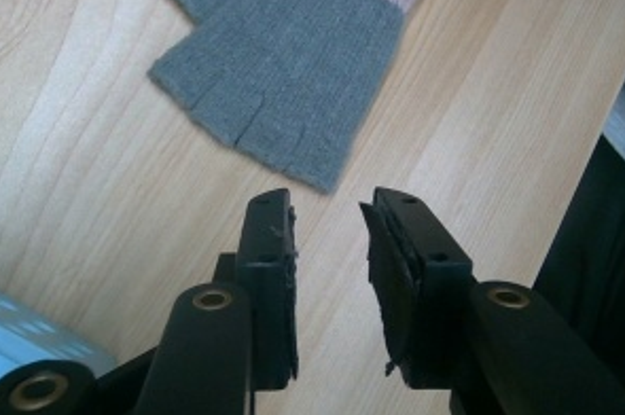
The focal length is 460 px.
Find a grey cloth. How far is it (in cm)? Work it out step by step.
Pixel: (276, 68)
Edge pixels: (200, 24), (372, 101)
Size in the image = sqrt((372 - 200)^2 + (101 - 24)^2) = 188 px
Real size ≈ 8.6 cm
Distance from the camera = focal length * real size / size in the image = 460 * 8.6 / 188 = 21.0 cm
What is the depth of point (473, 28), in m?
0.240
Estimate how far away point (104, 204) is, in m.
0.190
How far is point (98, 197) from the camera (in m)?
0.190
